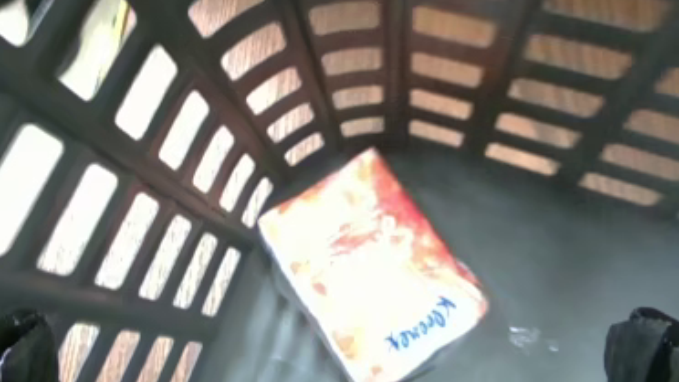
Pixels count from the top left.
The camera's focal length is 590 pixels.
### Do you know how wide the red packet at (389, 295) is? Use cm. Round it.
5 cm

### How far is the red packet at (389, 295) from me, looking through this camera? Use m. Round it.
0.21 m

